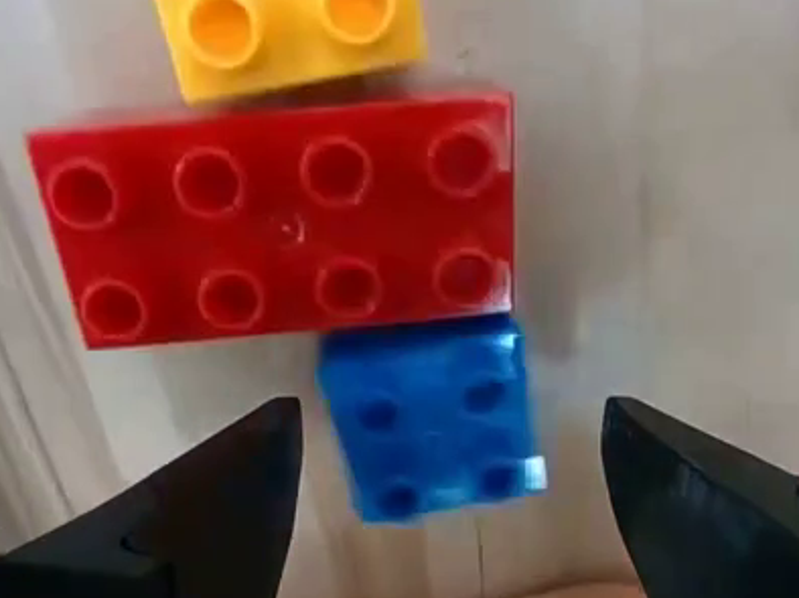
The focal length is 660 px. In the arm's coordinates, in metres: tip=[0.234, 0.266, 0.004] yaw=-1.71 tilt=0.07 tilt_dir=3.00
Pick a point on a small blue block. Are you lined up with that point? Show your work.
Small blue block: at (426, 422)
Spot straight below the gripper: (460, 430)
Gap right in the picture ≈ -0.006 m
Gap up in the picture ≈ 0.007 m
Picture right, in the arm's axes = (cos(yaw), sin(yaw)) = (cos(-1.71), sin(-1.71)) = (-0.139, -0.990)
Picture up, in the arm's axes = (-sin(yaw), cos(yaw)) = (0.990, -0.139)
Move = gap right × picture right + gap up × picture up = -0.006 × (-0.139, -0.990) + 0.007 × (0.990, -0.139) = (0.008, 0.005) m
Goal = tip + move = (0.234, 0.266) + (0.008, 0.005) = (0.242, 0.271) m
Distance to move = √(0.008² + 0.005²) = 0.009 m
Lined up (within 0.02 m)? 0.009 < 0.02, so yes
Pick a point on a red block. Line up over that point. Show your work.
Red block: at (276, 219)
Spot straight below the gripper: (460, 430)
Gap right in the picture ≈ -0.026 m
Gap up in the picture ≈ 0.039 m
Picture right, in the arm's axes = (cos(yaw), sin(yaw)) = (cos(-1.71), sin(-1.71)) = (-0.139, -0.990)
Picture up, in the arm's axes = (-sin(yaw), cos(yaw)) = (0.990, -0.139)
Move = gap right × picture right + gap up × picture up = -0.026 × (-0.139, -0.990) + 0.039 × (0.990, -0.139) = (0.042, 0.020) m
Goal = tip + move = (0.234, 0.266) + (0.042, 0.020) = (0.276, 0.286) m
Distance to move = √(0.042² + 0.020²) = 0.047 m
Lined up before the move (within 0.02 m)? 0.047 ≥ 0.02, so no
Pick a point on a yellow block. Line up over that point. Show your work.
Yellow block: at (286, 19)
Spot straight below the gripper: (460, 430)
Gap right in the picture ≈ -0.023 m
Gap up in the picture ≈ 0.062 m
Picture right, in the arm's axes = (cos(yaw), sin(yaw)) = (cos(-1.71), sin(-1.71)) = (-0.139, -0.990)
Picture up, in the arm's axes = (-sin(yaw), cos(yaw)) = (0.990, -0.139)
Move = gap right × picture right + gap up × picture up = -0.023 × (-0.139, -0.990) + 0.062 × (0.990, -0.139) = (0.065, 0.014) m
Goal = tip + move = (0.234, 0.266) + (0.065, 0.014) = (0.299, 0.280) m
Distance to move = √(0.065² + 0.014²) = 0.066 m
Lined up before the move (within 0.02 m)? 0.066 ≥ 0.02, so no
